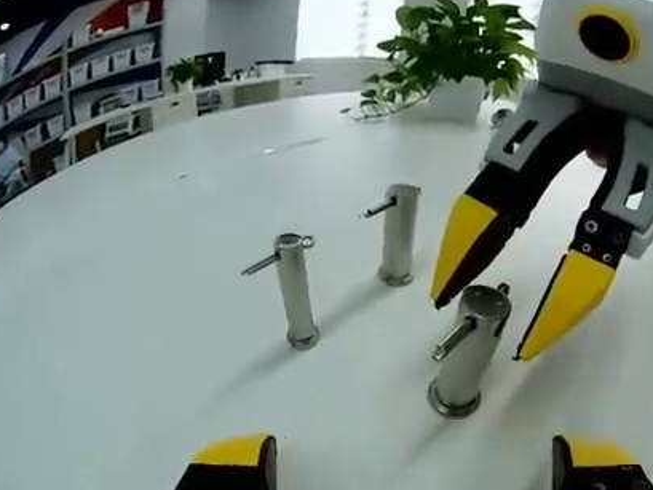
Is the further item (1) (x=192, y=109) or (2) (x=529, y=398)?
(1) (x=192, y=109)

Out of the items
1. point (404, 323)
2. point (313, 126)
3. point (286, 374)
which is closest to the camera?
point (286, 374)

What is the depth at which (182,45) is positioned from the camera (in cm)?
417.5

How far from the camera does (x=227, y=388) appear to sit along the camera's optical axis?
0.524ft

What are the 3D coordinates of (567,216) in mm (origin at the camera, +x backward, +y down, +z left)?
(-323, -43, -277)

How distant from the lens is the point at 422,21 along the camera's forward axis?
0.703 metres

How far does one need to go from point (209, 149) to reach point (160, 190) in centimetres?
18.8

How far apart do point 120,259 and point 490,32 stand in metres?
0.837

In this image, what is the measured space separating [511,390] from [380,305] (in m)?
0.095

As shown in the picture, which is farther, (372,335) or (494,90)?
(494,90)

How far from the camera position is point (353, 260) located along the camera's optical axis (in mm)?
251

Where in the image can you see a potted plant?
[454,43]

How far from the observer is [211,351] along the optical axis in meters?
0.182

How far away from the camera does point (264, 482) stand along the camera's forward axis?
0.080 metres

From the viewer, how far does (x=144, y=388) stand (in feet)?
0.526

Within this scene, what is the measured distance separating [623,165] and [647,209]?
2.4cm

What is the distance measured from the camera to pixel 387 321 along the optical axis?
19.5cm

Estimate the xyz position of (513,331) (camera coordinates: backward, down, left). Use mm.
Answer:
(-178, 52, -113)
